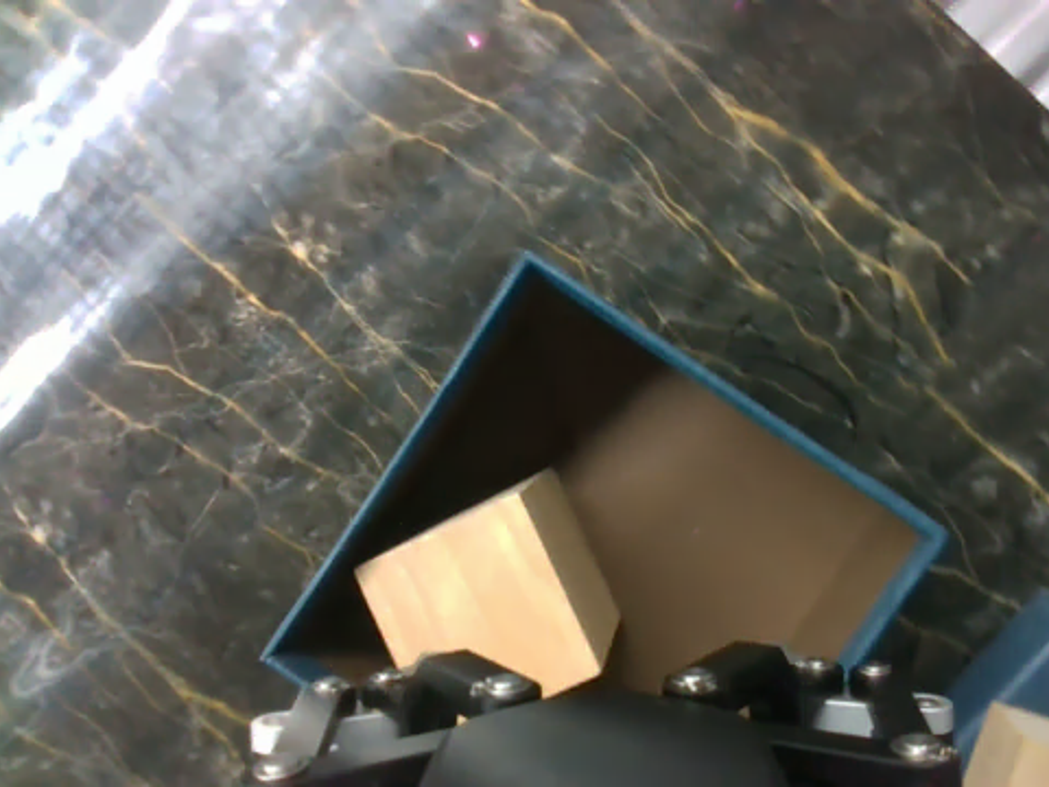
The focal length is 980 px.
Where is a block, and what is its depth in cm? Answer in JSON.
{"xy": [488, 589], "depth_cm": 29.9}
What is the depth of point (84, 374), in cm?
36.5
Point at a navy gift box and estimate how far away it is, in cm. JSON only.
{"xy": [560, 363], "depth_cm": 35.1}
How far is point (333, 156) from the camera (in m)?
0.357
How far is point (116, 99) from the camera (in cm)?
36.1
